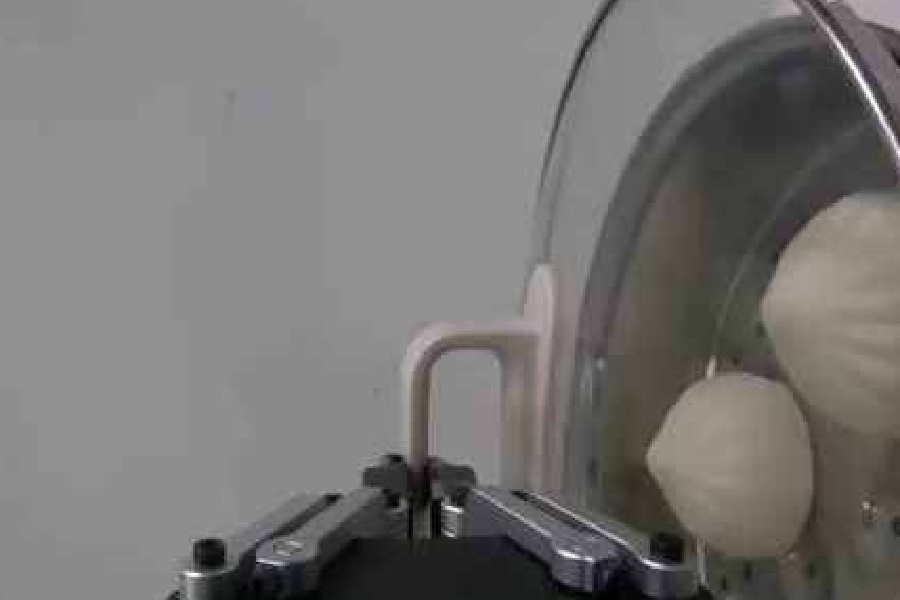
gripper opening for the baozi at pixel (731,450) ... 6.4 centimetres
